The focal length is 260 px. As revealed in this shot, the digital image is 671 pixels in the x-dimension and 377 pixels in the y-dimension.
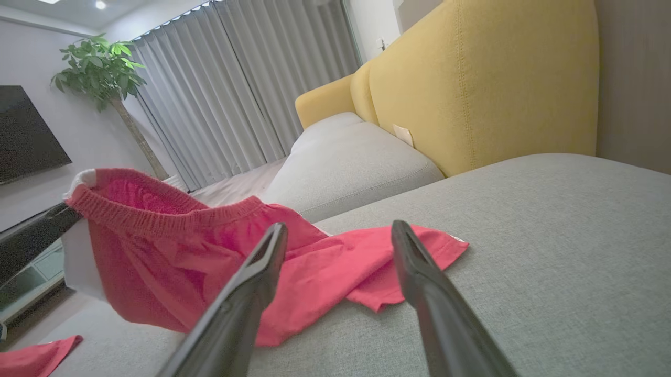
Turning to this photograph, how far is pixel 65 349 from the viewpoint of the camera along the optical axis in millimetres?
360

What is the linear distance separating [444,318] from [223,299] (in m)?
0.060

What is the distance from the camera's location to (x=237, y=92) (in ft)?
11.339

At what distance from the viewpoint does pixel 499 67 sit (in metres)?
0.479

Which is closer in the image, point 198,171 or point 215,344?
point 215,344

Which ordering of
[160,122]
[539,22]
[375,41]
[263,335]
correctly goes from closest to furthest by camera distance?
1. [263,335]
2. [539,22]
3. [375,41]
4. [160,122]

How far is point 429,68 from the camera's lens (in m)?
0.588

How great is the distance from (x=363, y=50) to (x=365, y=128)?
2145 mm

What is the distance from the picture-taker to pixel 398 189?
2.097ft

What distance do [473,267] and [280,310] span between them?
19.2cm

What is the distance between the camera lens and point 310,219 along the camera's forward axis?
662 mm

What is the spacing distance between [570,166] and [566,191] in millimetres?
98

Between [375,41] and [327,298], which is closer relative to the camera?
[327,298]

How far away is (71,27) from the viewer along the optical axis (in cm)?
270.3

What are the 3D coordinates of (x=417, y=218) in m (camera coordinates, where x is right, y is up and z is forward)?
(0.112, -0.012, 0.356)

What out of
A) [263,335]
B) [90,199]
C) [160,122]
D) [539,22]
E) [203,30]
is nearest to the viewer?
[90,199]

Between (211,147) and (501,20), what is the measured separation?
12.883 feet

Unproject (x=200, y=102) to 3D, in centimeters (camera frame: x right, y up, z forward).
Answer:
(-184.9, 145.4, 348.9)

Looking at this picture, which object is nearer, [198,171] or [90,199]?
[90,199]

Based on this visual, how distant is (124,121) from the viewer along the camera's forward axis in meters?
2.876

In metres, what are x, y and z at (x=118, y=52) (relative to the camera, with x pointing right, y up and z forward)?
(-2.354, 1.700, 2.681)

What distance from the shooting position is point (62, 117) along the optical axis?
2366 millimetres

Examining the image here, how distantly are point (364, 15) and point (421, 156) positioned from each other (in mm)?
2315
